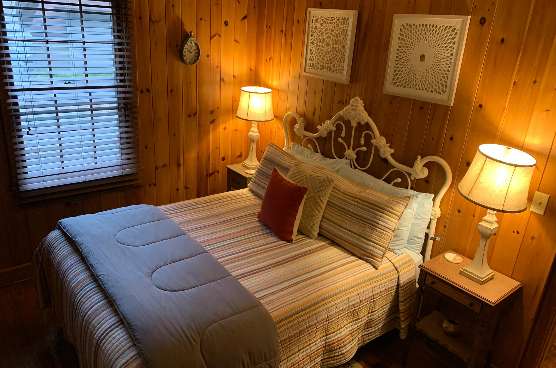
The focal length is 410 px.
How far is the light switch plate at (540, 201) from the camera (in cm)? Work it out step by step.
Edge pixels: (542, 193), (536, 213)
Physical size: about 11.0 cm
Size in the image = sqrt((542 - 536)^2 + (213 - 193)^2) = 21 px
Distance = focal length * physical size / size in the image = 410 * 11.0 / 21 = 214.8 cm
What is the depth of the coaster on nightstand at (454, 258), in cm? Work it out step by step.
Edge pixels: (444, 254), (462, 260)
Physical size: about 11.4 cm
Size in the image = sqrt((462 - 444)^2 + (260 - 254)^2) = 19 px
Distance = focal length * physical size / size in the image = 410 * 11.4 / 19 = 246.0 cm
